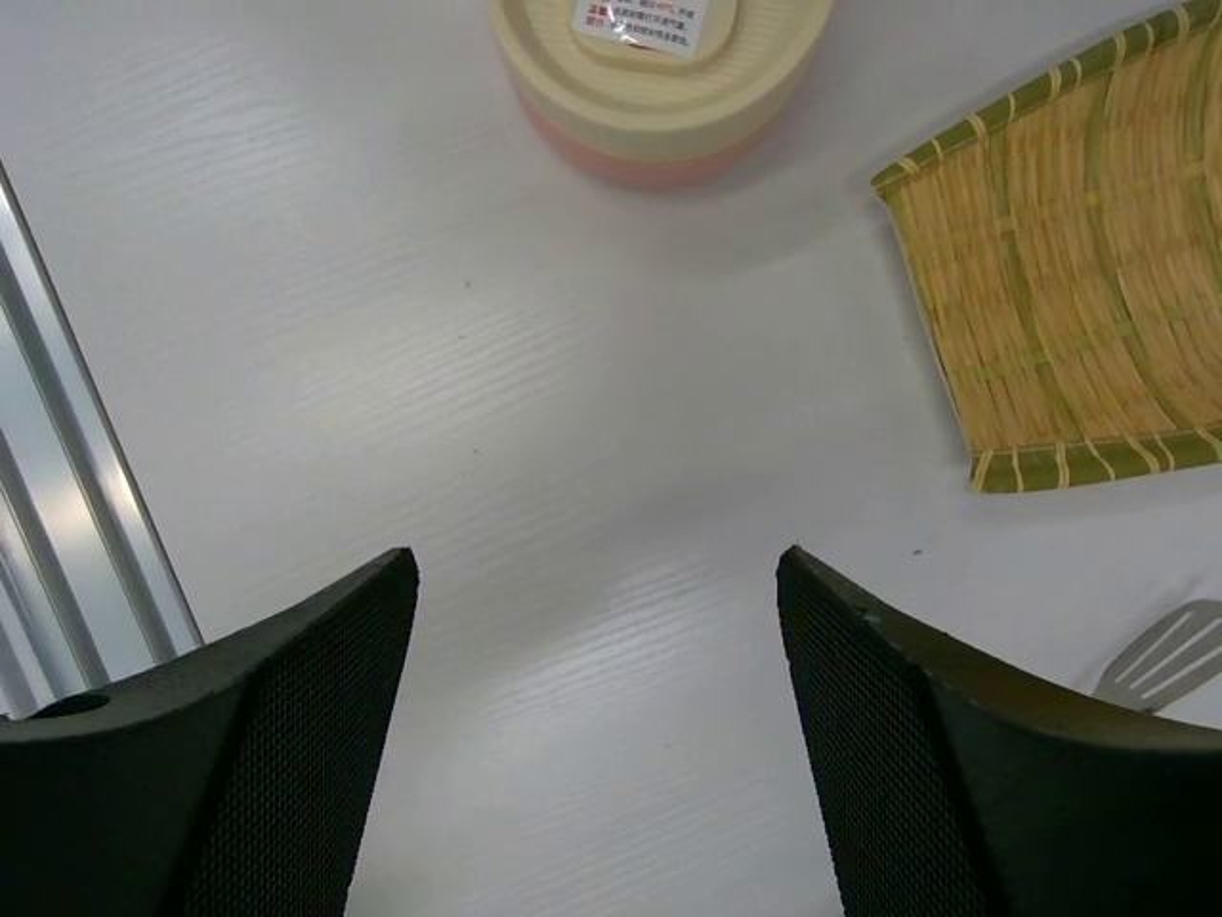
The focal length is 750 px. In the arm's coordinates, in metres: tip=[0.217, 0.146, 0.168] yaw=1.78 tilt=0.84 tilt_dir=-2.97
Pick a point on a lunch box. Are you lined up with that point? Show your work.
Lunch box: pixel (659, 86)
Where the gripper would land if it went straight down: (581, 500)
Offset right in the picture ≈ 0.023 m
Offset up in the picture ≈ 0.138 m
Picture right, in the arm's axes = (cos(yaw), sin(yaw)) = (cos(1.78), sin(1.78)) = (-0.208, 0.978)
Picture up, in the arm's axes = (-sin(yaw), cos(yaw)) = (-0.978, -0.208)
Move = offset right × picture right + offset up × picture up = 0.023 × (-0.208, 0.978) + 0.138 × (-0.978, -0.208) = (-0.140, -0.006) m
New position = tip + move = (0.217, 0.146) + (-0.140, -0.006) = (0.077, 0.140) m
Length of the move = √((-0.140)² + (-0.006)²) = 0.140 m
Lined up (within 0.02 m)? 0.140 ≥ 0.02, so no
